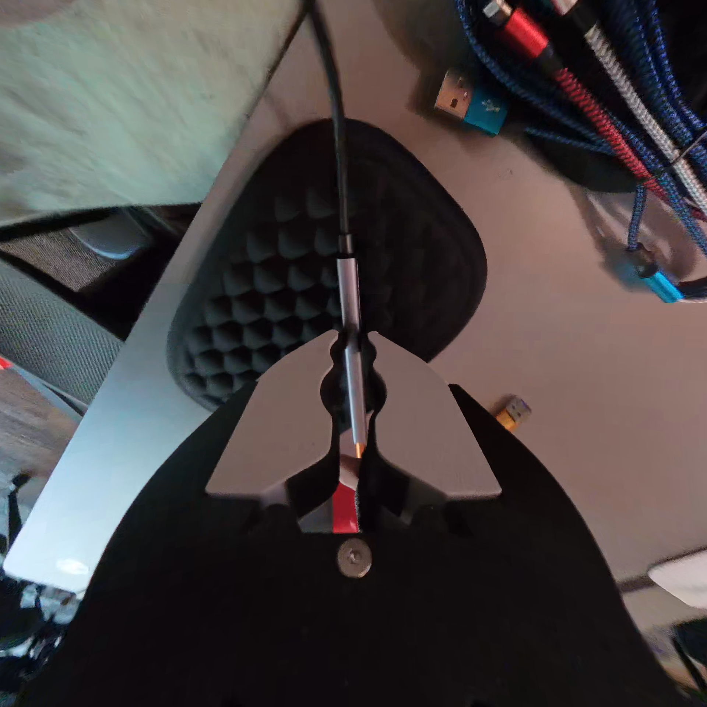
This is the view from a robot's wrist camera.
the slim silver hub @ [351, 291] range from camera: 12.5 centimetres
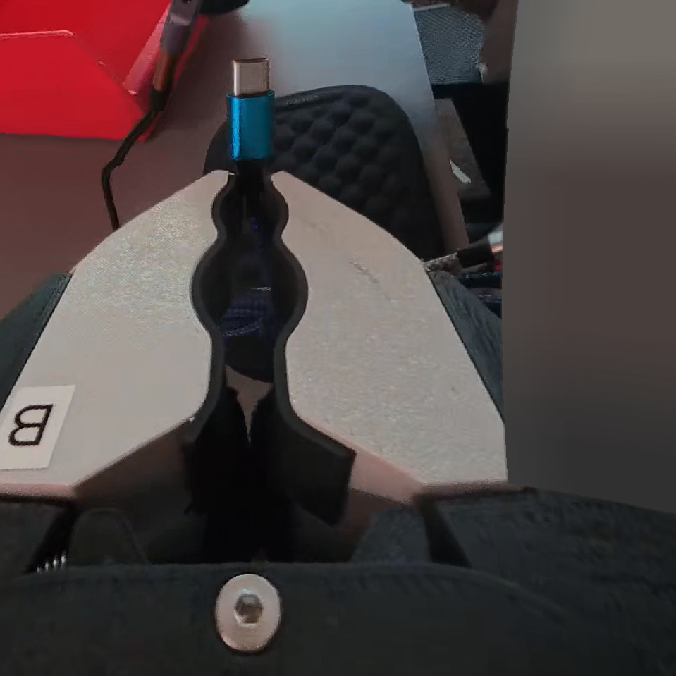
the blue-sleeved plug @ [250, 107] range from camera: 11.8 centimetres
